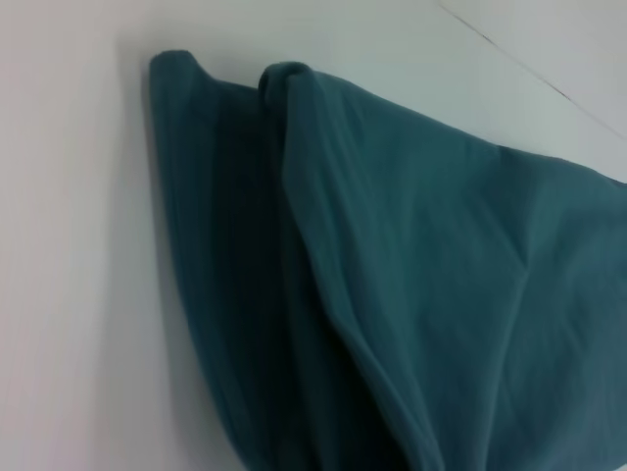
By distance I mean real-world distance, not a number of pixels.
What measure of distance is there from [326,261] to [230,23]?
12.8cm

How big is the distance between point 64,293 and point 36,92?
0.069 meters

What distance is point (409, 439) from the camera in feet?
0.650

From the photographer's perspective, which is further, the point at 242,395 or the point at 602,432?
the point at 602,432

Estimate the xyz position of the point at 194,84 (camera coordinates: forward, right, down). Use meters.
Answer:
(0.239, -0.045, -0.062)

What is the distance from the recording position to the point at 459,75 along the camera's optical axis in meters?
0.403

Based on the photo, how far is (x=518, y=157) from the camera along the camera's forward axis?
1.213 ft

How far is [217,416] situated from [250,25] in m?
0.177

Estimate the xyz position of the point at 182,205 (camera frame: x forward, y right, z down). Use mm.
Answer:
(222, -46, -13)

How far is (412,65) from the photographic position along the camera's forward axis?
1.202 ft

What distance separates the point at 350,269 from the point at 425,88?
0.624 feet

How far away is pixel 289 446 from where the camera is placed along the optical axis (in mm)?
207

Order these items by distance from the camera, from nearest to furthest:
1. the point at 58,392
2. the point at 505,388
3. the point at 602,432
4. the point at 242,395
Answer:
the point at 58,392 < the point at 242,395 < the point at 505,388 < the point at 602,432

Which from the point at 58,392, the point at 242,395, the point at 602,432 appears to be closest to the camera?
the point at 58,392

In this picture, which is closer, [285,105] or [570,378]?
[285,105]

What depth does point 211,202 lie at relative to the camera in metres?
0.229

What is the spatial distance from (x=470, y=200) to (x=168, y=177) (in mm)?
168

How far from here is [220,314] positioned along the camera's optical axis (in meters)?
0.217

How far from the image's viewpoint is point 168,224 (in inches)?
8.67

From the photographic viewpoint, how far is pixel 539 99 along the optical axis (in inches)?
18.82

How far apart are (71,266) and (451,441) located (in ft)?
0.500

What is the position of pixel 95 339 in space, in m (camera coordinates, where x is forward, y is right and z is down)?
(0.191, -0.067, 0.031)

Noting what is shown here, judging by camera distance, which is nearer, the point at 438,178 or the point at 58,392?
the point at 58,392
